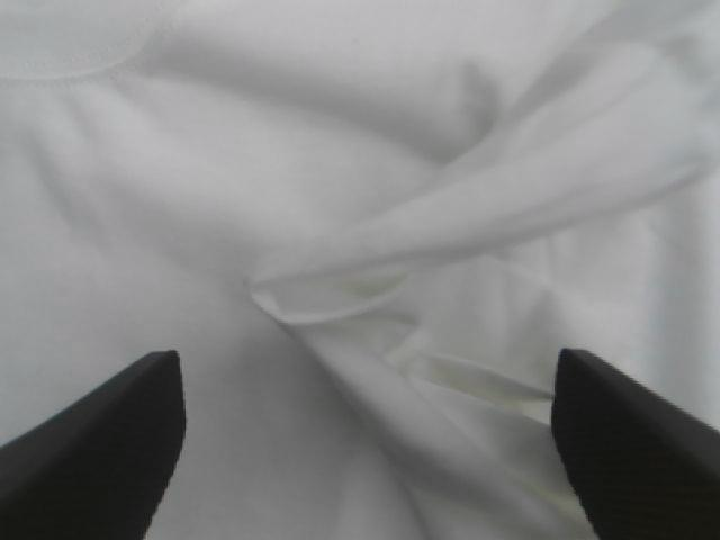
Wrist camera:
* **the spot at pixel (713, 340) observed depth:** 157 millimetres.
* **less depth (the spot at pixel (587, 422) vs the spot at pixel (348, 266)):** The spot at pixel (587, 422).
* **distance camera to the spot at pixel (681, 326):** 158 millimetres.
* **the spot at pixel (348, 266) to the spot at pixel (452, 249) dist:** 31 millimetres.
* **sensor-to-spot at pixel (268, 221) distance:** 168 millimetres.
* **camera depth of the spot at pixel (359, 146):** 166 millimetres.
